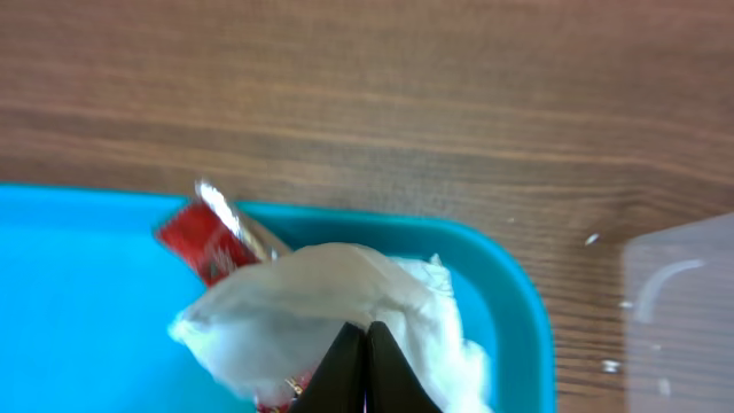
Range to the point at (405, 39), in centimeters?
18.0 centimeters
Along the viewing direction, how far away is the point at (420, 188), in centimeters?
16.4 centimeters
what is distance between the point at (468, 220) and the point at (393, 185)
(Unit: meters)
0.036 meters
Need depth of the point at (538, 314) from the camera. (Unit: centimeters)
13.5 centimeters
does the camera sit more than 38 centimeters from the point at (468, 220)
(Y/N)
N
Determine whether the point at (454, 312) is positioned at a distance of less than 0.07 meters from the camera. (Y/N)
N
